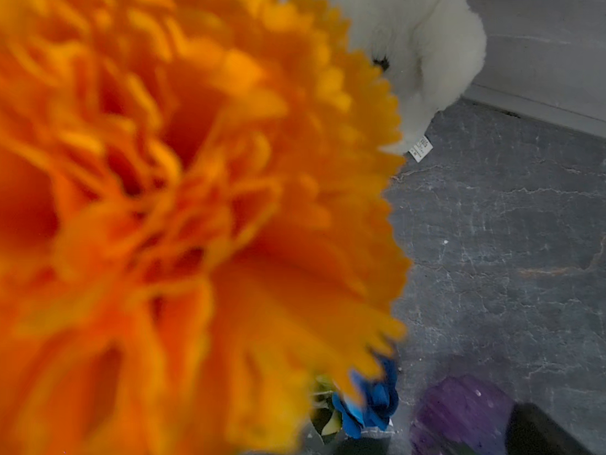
### Are my fingertips within 430 mm of the plush toy located at (414,23)?
Yes

